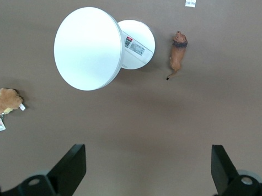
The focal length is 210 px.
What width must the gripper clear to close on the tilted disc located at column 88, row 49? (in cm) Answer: 10.1
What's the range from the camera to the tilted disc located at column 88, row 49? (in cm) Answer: 29.0
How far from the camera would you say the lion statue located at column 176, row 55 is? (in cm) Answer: 48.9
